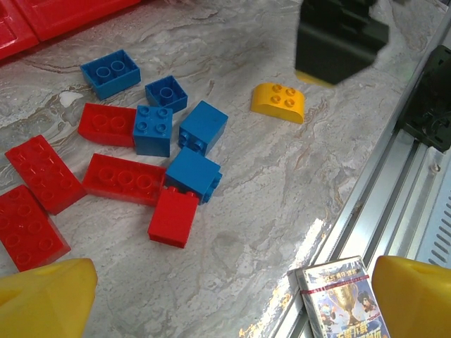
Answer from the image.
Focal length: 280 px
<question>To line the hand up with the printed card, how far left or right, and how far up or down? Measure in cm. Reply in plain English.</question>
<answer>The horizontal and vertical correction to target the printed card is 9.4 centimetres to the right and 12.7 centimetres down.</answer>
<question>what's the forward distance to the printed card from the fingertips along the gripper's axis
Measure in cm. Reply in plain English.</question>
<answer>For the fingertips to be even with the printed card, the arm must advance 9.6 centimetres.</answer>
